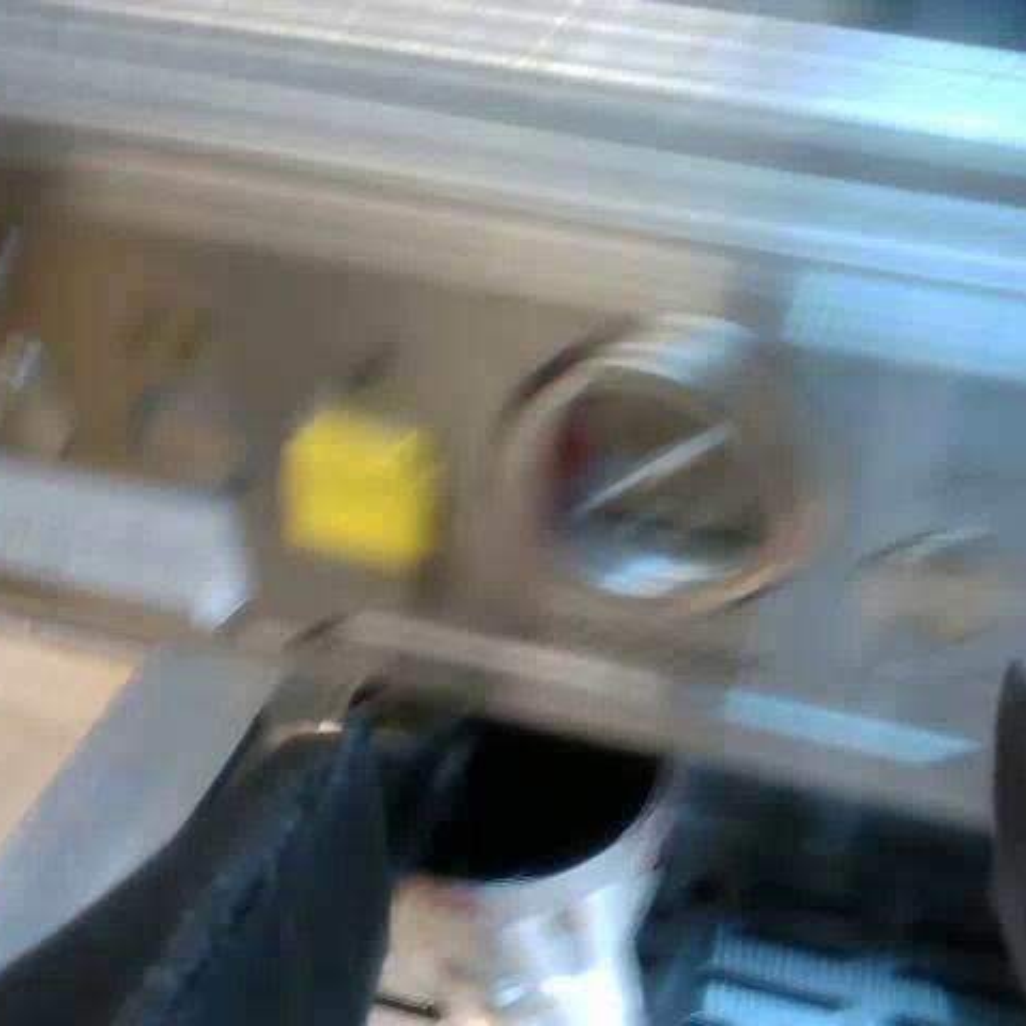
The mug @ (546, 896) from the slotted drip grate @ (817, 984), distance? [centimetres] 13.3 centimetres.
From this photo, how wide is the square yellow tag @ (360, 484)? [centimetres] 2.7 centimetres.
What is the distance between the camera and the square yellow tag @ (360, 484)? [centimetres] 20.5 centimetres.
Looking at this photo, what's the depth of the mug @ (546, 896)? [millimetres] 310 millimetres.
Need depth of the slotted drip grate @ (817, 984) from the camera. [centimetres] 40.6 centimetres.
